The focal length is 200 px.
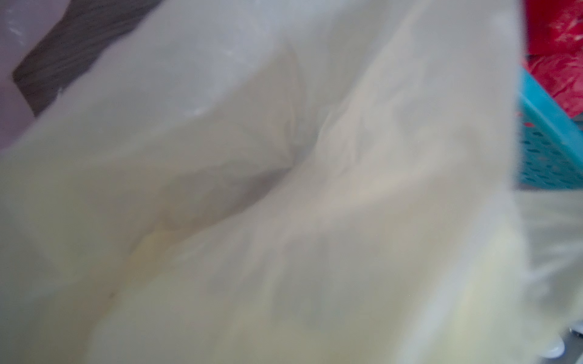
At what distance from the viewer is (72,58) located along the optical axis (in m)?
0.135

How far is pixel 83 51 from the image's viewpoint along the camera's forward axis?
13.6 cm

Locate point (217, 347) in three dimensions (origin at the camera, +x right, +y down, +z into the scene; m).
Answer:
(-0.022, 0.046, 0.058)

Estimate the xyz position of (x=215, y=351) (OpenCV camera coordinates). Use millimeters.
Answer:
(-23, 46, 57)

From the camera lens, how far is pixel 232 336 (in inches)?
2.63

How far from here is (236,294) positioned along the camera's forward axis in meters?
0.133

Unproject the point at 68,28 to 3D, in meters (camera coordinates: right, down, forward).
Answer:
(-0.150, -0.091, 0.134)

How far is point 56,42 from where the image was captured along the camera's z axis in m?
0.133

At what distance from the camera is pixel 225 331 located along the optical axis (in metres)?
0.064

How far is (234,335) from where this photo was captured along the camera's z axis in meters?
0.068

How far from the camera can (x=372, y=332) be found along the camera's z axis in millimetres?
64

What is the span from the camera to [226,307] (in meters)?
0.126
